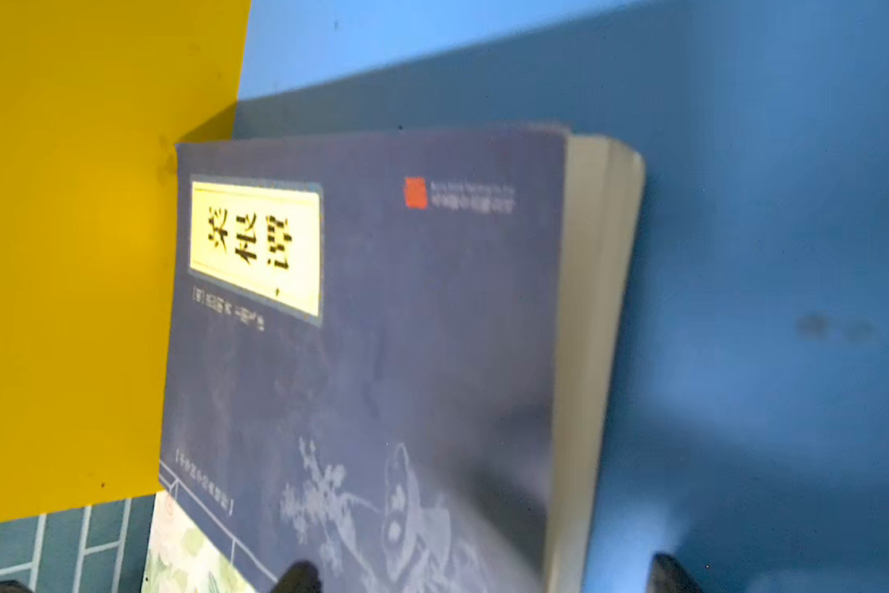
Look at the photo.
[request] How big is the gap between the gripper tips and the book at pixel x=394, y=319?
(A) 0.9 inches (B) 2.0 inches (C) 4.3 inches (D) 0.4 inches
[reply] (B) 2.0 inches
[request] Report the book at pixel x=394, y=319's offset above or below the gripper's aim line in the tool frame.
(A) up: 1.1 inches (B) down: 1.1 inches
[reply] (A) up: 1.1 inches
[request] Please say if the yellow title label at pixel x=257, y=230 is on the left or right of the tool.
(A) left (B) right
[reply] (A) left
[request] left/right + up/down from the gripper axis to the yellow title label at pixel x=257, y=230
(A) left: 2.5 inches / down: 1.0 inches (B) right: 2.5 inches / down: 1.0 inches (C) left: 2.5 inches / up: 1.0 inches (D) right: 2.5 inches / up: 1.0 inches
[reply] (C) left: 2.5 inches / up: 1.0 inches
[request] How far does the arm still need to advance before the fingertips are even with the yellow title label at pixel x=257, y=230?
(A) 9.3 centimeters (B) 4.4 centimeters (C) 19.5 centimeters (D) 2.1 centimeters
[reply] (A) 9.3 centimeters
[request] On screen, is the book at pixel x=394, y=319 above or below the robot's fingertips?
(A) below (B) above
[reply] (B) above
